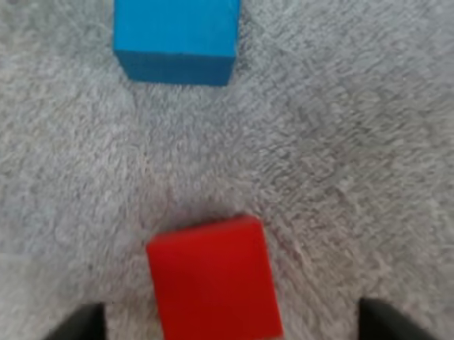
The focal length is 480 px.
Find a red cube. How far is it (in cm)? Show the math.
Position in the image: (213, 285)
Edges: (156, 298), (271, 275)
Apparent size = √((271 - 156)² + (298 - 275)²) = 117 px
Actual size ≈ 3.9 cm
Distance from the camera = focal length × actual size / apparent size = 480 × 3.9 / 117 = 16.0 cm
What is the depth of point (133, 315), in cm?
20.0
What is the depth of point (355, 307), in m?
0.202
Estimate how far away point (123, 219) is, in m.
0.199
